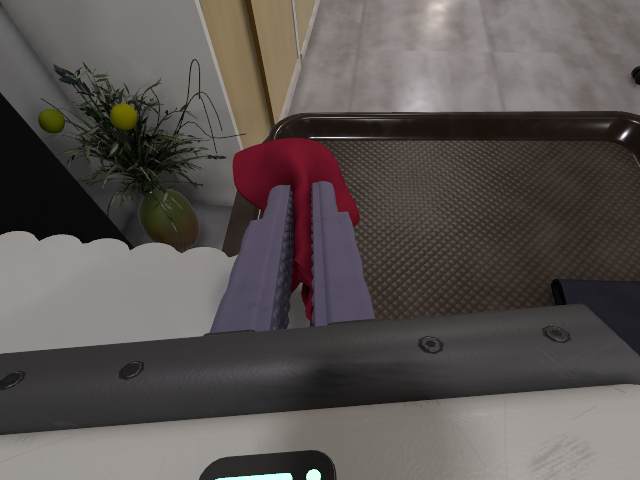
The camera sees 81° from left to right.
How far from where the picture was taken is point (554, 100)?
1.48 metres

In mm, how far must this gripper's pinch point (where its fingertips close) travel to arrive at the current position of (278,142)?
44

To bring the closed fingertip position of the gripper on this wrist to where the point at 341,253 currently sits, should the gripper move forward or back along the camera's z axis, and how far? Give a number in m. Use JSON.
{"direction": "back", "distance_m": 0.079}

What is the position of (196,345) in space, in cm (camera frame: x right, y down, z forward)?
(-2.6, 2.2, 7.8)

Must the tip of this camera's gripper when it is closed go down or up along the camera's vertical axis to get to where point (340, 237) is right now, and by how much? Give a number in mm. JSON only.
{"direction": "down", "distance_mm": 19}

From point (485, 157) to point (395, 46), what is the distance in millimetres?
1594

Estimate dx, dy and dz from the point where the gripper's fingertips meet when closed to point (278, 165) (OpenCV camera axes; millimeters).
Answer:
(-14, -22, 3)

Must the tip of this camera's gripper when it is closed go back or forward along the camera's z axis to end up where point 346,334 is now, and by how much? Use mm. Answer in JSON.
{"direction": "back", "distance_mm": 131}

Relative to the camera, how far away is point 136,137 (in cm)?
86.6

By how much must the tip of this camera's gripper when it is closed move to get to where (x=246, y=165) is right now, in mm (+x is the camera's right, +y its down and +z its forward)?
(-36, -26, 22)

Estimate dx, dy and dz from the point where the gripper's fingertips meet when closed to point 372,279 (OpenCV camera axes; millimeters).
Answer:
(56, 55, 126)

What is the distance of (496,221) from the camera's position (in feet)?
1.18

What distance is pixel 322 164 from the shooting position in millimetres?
218

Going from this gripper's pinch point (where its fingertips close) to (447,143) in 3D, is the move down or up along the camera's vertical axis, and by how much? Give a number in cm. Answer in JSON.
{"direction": "up", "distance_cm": 9.0}

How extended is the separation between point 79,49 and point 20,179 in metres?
0.39

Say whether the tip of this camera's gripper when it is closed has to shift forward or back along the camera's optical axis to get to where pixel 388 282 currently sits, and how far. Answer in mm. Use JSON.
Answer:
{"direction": "forward", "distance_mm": 123}

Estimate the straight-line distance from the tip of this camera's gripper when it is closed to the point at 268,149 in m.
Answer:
0.04

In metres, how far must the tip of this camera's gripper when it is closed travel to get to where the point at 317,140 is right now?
0.25

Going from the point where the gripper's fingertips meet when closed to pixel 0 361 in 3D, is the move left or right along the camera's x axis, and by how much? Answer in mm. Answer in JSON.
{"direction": "left", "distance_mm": 58}

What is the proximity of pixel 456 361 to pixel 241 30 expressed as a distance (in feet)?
3.90
